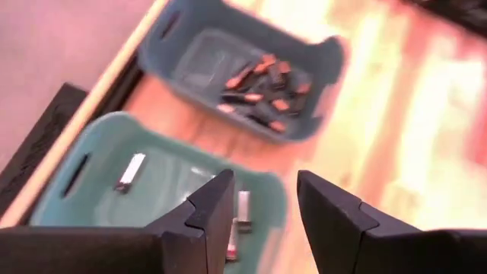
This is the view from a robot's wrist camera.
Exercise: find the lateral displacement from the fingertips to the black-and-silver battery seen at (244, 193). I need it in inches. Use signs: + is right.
-0.5
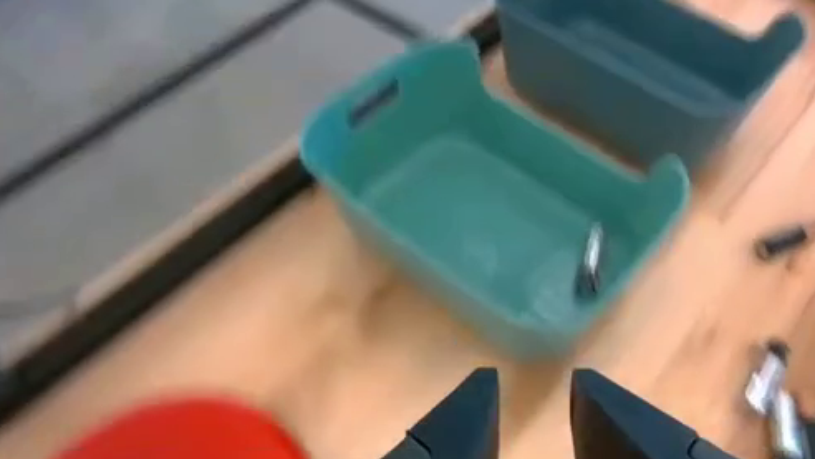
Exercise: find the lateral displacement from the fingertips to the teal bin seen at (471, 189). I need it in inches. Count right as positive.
-0.9
